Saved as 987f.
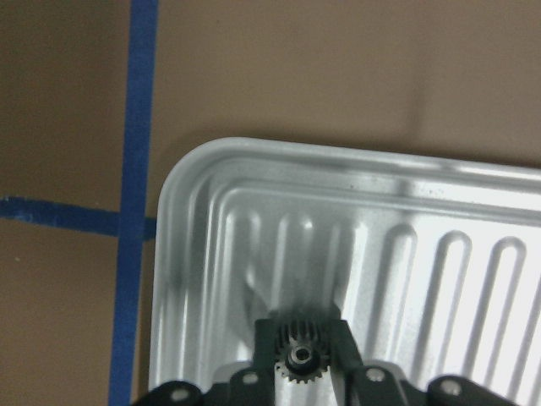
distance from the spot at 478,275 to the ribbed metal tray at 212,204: 106 millimetres
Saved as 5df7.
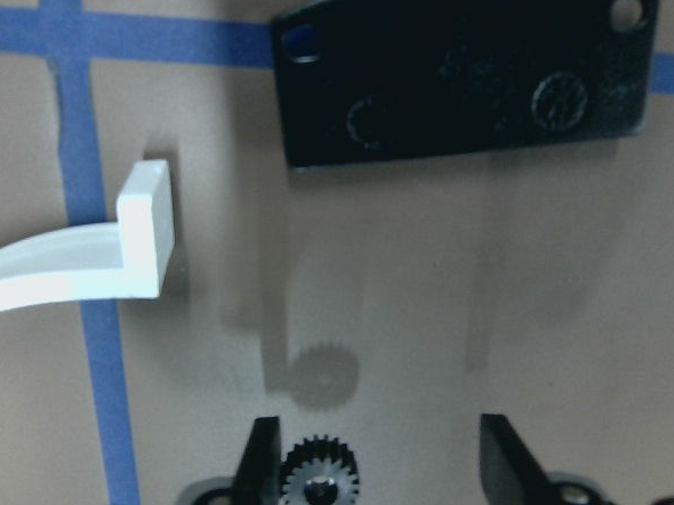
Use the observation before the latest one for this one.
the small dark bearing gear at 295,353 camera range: 139 millimetres
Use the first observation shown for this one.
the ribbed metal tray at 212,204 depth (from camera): 150 millimetres
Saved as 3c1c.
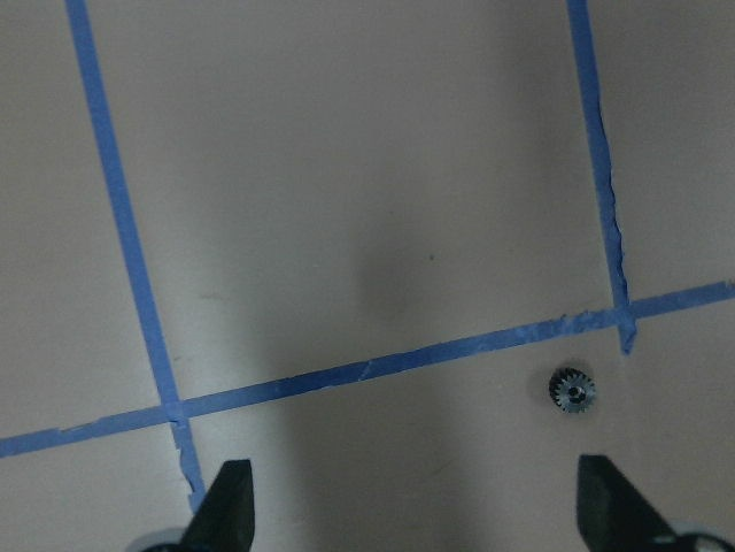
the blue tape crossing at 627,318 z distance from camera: 279 millimetres
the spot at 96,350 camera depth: 281 millimetres
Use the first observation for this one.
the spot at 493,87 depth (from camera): 140 millimetres
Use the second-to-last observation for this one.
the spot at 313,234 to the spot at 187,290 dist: 39 millimetres
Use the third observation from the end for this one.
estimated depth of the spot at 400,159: 142 millimetres
